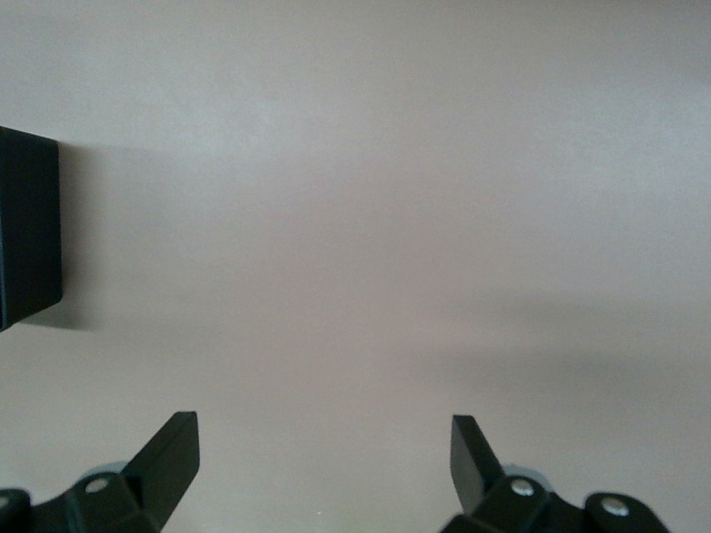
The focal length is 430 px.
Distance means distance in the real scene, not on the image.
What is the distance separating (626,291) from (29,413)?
0.84 m

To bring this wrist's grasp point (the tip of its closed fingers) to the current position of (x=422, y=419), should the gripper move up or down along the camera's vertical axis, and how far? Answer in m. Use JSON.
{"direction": "down", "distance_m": 0.147}

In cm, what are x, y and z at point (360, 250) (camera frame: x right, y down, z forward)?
(0.3, -2.3, 55.0)

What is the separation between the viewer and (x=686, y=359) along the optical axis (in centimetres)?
54.9

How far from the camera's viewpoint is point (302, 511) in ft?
2.05

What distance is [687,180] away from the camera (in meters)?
0.51

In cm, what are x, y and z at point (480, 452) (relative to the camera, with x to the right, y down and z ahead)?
(3.4, 5.2, 12.0)

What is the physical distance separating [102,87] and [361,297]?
0.42m

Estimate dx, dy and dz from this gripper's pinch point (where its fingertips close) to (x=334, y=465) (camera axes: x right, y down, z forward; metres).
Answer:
(-0.022, 0.221, 0.444)

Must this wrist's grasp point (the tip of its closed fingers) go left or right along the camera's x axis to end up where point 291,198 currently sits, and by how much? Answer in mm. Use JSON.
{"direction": "left", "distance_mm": 73}

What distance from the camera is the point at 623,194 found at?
1.698 feet

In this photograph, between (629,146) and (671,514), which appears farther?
(671,514)

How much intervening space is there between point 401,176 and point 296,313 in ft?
0.74

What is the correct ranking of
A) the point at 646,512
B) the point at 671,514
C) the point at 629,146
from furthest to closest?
the point at 671,514
the point at 629,146
the point at 646,512

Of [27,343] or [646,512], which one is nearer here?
[646,512]

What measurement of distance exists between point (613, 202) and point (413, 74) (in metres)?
0.29

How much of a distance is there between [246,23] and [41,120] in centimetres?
29.2

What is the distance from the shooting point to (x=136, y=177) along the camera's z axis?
0.55 meters

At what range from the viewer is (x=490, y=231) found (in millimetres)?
536

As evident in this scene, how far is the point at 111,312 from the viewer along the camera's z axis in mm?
586

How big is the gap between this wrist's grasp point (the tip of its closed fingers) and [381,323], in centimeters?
40.4

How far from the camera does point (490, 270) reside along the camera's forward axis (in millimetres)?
544

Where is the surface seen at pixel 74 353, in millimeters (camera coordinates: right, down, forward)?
(-399, 120, 600)

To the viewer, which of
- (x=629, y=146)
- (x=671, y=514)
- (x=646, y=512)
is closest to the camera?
(x=646, y=512)

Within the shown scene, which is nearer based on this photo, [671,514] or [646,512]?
[646,512]

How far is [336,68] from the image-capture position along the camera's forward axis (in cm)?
51.2

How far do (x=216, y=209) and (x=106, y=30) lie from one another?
251 millimetres
